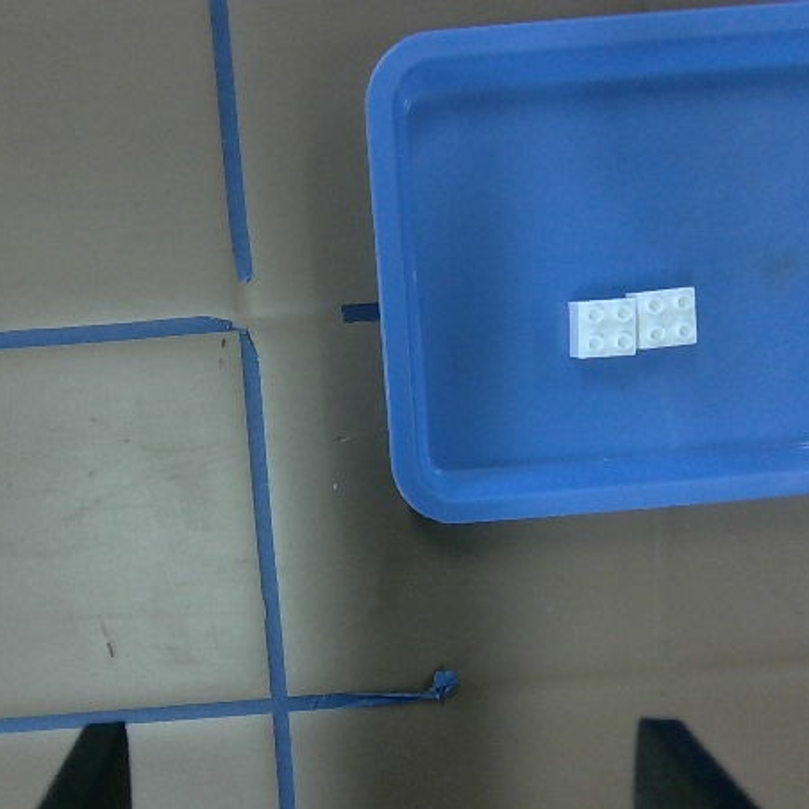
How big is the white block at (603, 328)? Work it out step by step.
Actual size ~ 3.7 cm
Opposite edges: (571, 330), (637, 327)
Apparent size = sqrt((637 - 571)**2 + (330 - 327)**2) = 66 px
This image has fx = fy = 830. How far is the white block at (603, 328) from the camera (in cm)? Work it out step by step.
Distance from the camera = focal length * actual size / apparent size = 830 * 3.7 / 66 = 46.5 cm
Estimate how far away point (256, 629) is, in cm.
51.5
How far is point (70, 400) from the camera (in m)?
0.49
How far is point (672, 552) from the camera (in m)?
0.51
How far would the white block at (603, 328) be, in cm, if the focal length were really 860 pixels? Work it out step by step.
Distance from the camera = focal length * actual size / apparent size = 860 * 3.7 / 66 = 48.2 cm
